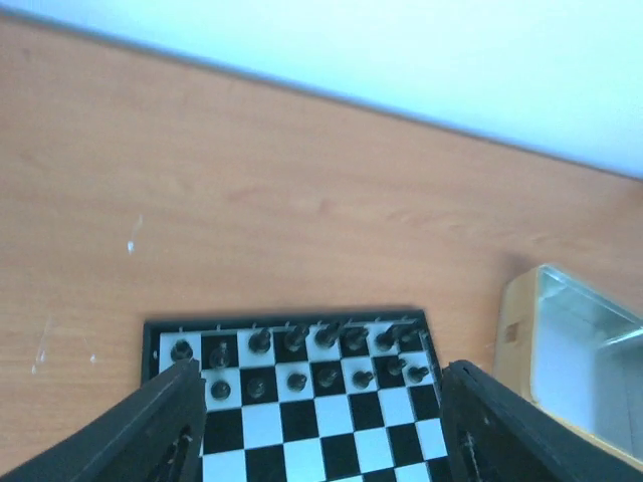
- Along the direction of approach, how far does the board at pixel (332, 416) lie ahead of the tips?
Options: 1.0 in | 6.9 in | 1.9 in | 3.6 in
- 6.9 in
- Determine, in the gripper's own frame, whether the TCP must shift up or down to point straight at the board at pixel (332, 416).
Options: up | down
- down
